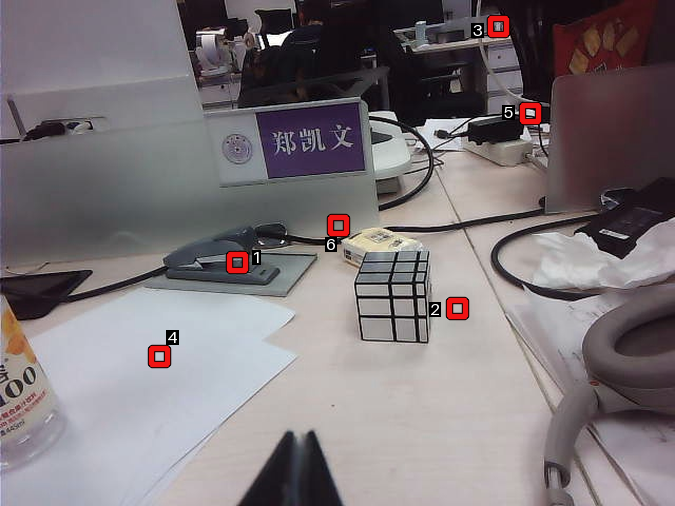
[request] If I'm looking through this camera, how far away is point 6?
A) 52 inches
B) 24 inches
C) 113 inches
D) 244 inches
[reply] B
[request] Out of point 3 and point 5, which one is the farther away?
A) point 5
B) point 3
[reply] B
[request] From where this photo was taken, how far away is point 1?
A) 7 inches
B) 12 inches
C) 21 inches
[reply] C
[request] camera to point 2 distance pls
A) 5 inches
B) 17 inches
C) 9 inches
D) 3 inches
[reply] B
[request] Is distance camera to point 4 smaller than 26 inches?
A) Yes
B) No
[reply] A
